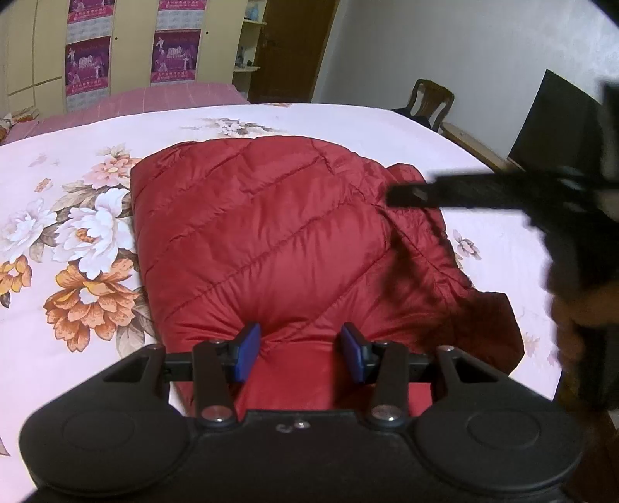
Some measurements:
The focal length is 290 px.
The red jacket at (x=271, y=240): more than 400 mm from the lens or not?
no
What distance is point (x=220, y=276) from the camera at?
Maybe 158 mm.
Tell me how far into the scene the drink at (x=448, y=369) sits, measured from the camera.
The camera can't see the drink from here.
